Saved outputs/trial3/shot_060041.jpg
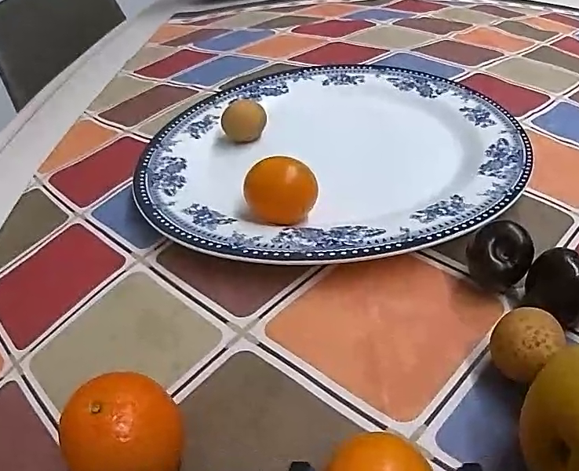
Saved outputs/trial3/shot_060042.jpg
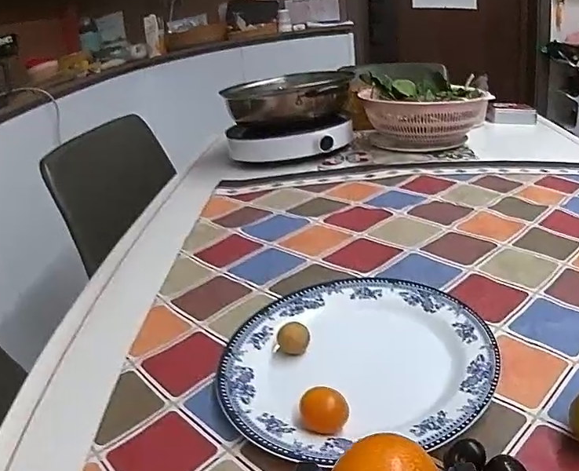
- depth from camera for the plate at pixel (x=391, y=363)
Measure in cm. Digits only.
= 36.1
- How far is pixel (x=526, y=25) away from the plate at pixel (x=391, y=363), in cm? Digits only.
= 246.3
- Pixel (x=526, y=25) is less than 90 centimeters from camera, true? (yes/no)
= No
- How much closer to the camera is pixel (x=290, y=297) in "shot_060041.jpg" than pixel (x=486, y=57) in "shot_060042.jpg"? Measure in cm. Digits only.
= 211.2
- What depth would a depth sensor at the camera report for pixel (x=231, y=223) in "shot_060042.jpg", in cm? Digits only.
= 68.5
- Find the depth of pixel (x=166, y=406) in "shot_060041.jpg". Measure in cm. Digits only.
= 13.5
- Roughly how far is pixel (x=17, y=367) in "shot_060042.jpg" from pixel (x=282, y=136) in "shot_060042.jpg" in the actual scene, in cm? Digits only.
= 63.7
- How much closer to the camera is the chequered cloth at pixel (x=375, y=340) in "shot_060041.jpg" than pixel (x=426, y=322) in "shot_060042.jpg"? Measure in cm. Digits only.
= 22.9
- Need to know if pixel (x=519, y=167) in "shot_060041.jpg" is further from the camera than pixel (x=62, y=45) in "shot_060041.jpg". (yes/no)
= No
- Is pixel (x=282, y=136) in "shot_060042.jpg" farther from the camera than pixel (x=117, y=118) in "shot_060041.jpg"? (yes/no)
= Yes
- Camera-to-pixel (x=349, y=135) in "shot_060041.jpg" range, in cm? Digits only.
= 28.7
